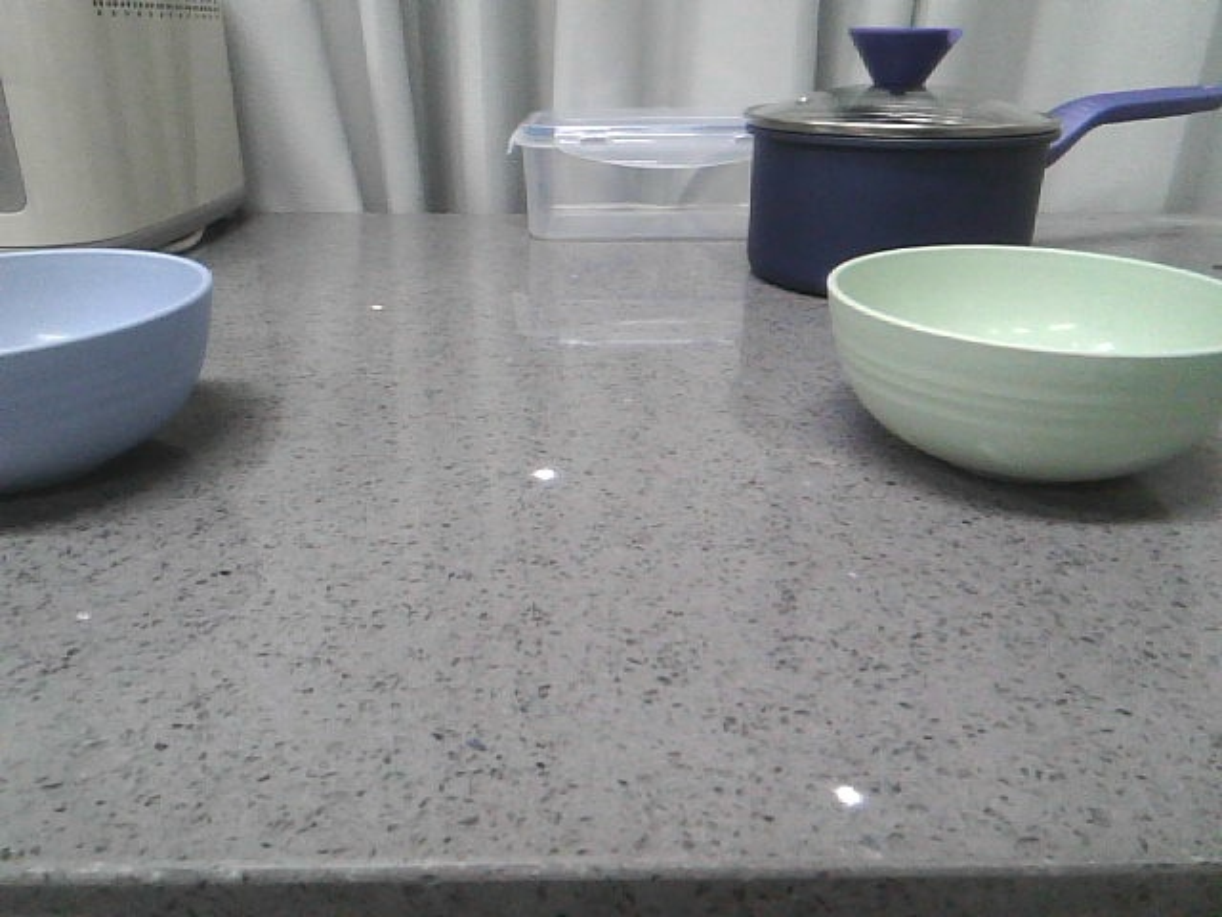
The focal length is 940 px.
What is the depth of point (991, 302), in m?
0.373
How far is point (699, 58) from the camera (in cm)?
74.6
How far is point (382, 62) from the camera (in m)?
0.717
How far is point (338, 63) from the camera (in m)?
0.779
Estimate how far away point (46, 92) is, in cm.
48.1
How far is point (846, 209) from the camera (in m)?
0.485
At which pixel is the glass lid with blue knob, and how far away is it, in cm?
(904, 60), 50.3 cm
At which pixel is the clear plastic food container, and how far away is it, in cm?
(652, 174), 81.5 cm
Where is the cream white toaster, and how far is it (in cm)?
(125, 115), 52.2 cm
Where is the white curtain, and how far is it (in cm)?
(352, 106), 78.9 cm
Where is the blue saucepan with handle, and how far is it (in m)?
(873, 165), 0.473 m
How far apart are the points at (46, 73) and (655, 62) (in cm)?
47.0
